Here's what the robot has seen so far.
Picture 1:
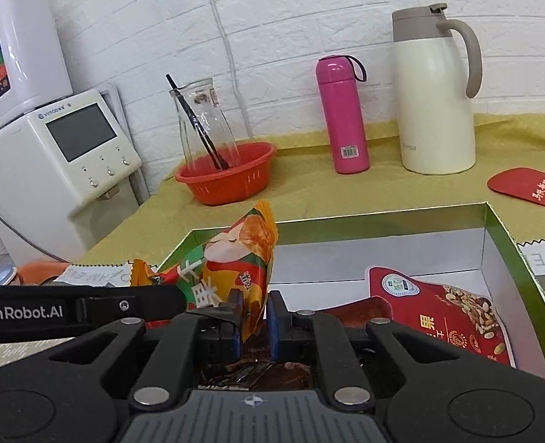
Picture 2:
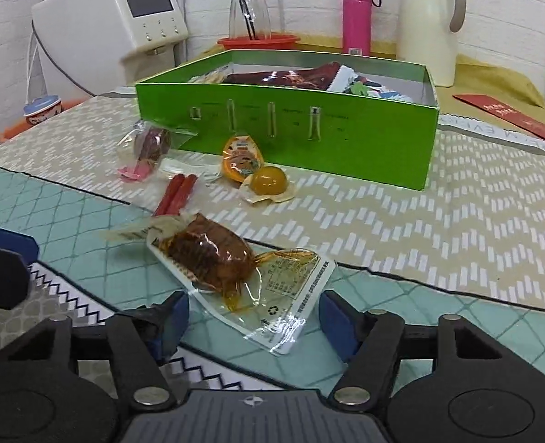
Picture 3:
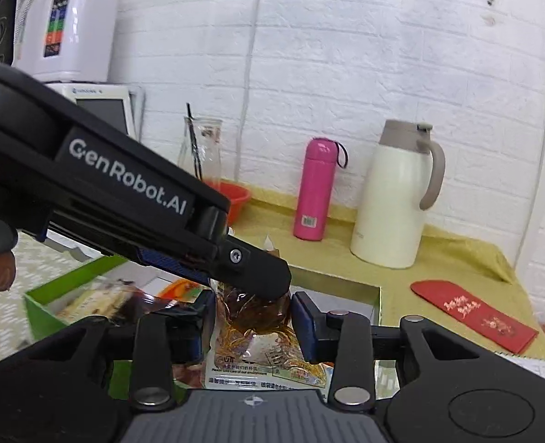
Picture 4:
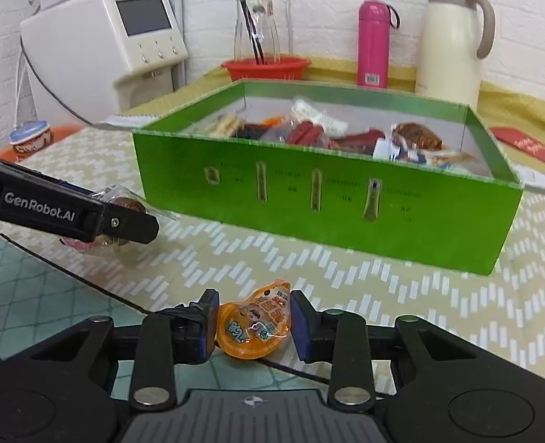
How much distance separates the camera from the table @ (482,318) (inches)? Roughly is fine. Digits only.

7

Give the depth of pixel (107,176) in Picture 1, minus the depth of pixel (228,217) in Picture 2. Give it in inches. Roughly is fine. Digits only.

17

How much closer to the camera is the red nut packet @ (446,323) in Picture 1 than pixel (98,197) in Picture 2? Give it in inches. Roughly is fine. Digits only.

3

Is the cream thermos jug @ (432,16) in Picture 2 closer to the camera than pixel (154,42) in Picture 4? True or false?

True

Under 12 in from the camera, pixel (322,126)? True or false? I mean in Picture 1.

False

